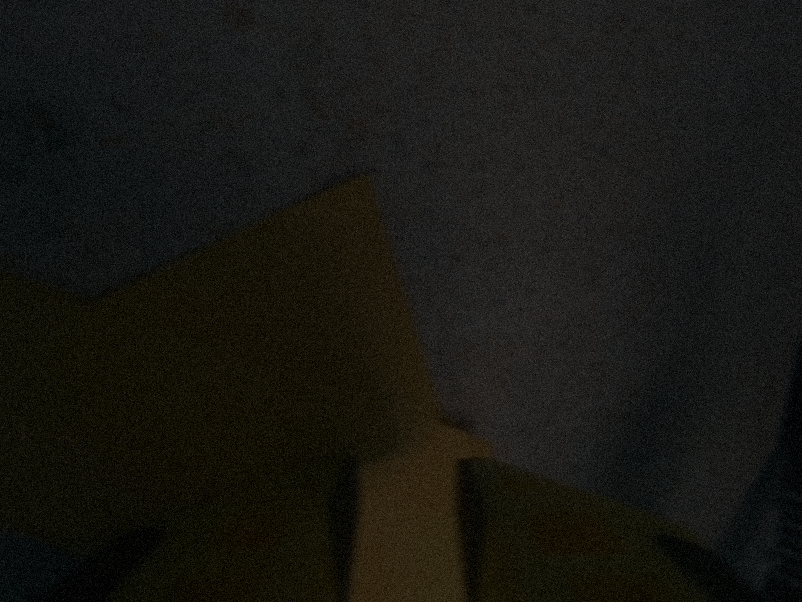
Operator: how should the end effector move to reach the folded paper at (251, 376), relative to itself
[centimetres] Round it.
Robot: 2 to the left, 3 up, 0 back
